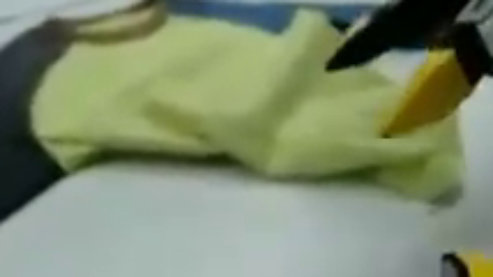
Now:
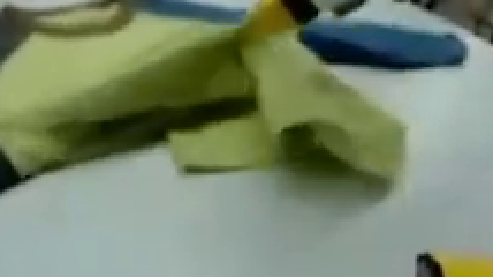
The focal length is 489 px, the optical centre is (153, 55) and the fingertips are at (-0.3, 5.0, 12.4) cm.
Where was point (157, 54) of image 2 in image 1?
[195, 54]
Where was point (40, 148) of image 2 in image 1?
[89, 153]
